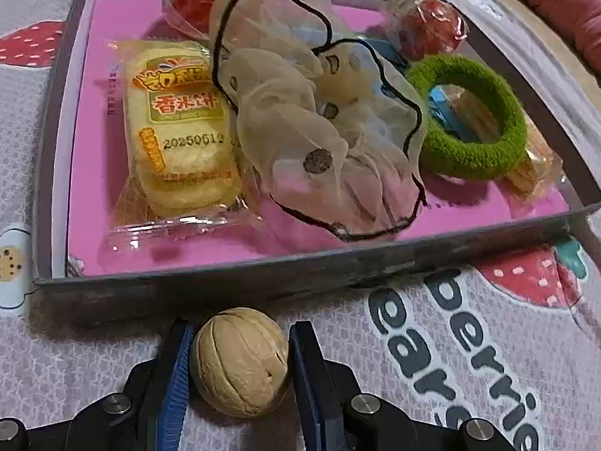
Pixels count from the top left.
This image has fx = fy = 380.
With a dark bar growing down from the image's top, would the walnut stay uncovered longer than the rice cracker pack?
yes
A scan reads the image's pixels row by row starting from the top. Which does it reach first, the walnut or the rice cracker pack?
the rice cracker pack
